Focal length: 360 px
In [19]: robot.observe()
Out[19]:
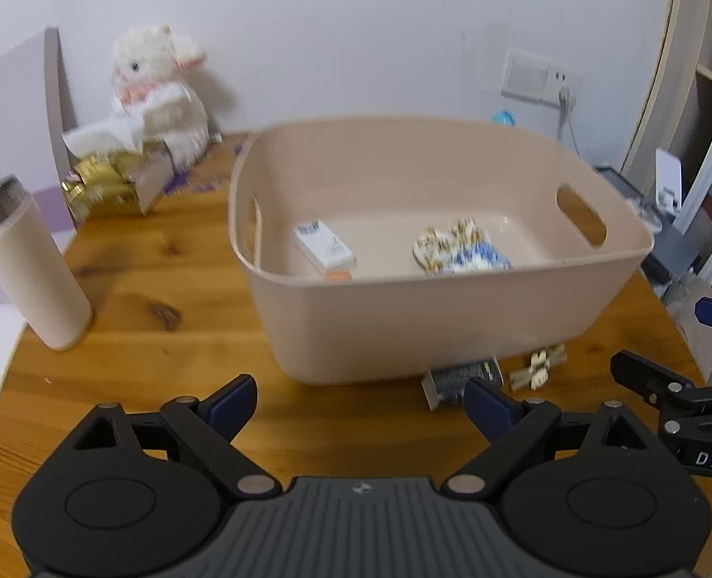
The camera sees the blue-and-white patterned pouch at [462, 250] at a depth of 31.4 centimetres.
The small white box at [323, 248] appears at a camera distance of 32.7 centimetres.
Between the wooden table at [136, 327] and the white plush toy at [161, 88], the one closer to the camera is the wooden table.
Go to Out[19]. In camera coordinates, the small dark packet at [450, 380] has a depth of 23.1 centimetres.
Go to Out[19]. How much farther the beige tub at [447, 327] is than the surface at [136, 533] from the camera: 15.8 centimetres.
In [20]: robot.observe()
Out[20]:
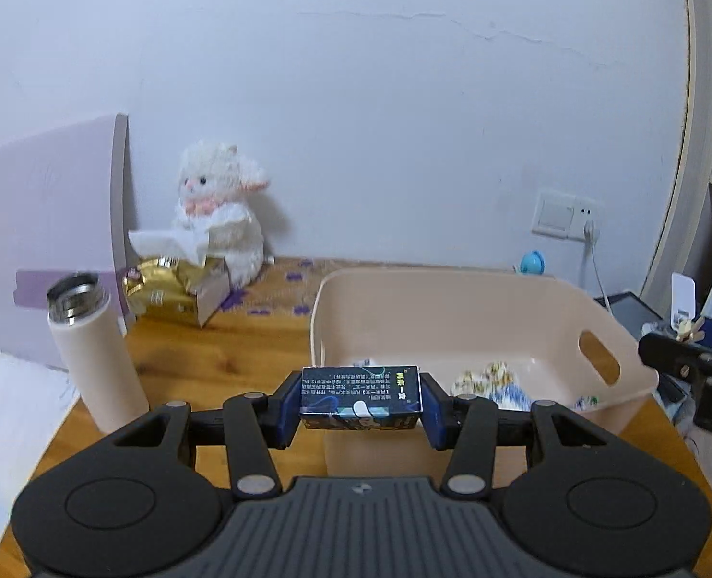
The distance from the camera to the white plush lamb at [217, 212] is 49.8 centimetres.
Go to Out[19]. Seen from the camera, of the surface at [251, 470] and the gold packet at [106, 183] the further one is the gold packet at [106, 183].
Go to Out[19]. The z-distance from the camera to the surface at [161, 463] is 6.0 centimetres.
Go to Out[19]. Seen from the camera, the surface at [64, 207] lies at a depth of 46.9 centimetres.
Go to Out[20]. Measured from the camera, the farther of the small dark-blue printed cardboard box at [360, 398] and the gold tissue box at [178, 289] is the gold tissue box.
